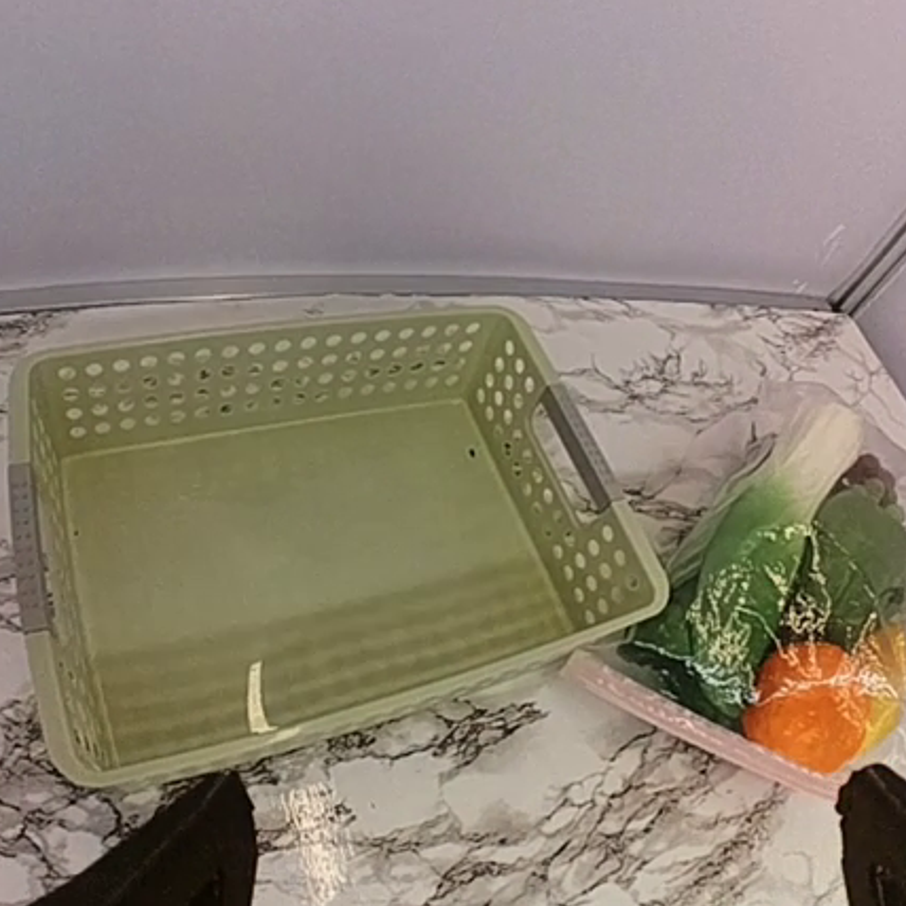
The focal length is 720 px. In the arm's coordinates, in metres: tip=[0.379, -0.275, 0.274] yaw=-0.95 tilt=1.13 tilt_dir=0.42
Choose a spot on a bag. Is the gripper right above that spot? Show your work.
Bag: at (782, 604)
Going straight down, the gripper lands at: (333, 886)
Error right in the picture ≈ 0.220 m
Error up in the picture ≈ 0.154 m
Picture right, in the arm's axes = (cos(yaw), sin(yaw)) = (cos(-0.95), sin(-0.95)) = (0.582, -0.813)
Picture up, in the arm's axes = (-sin(yaw), cos(yaw)) = (0.813, 0.582)
Move = error right * picture right + error up * picture up = 0.220 * (0.582, -0.813) + 0.154 * (0.813, 0.582) = (0.253, -0.089) m
New position = tip + move = (0.379, -0.275) + (0.253, -0.089) = (0.632, -0.364) m
Length of the move = sqrt(0.253^2 + (-0.089)^2) = 0.268 m
Lined up (within 0.02 m)? 0.268 >= 0.02, so no
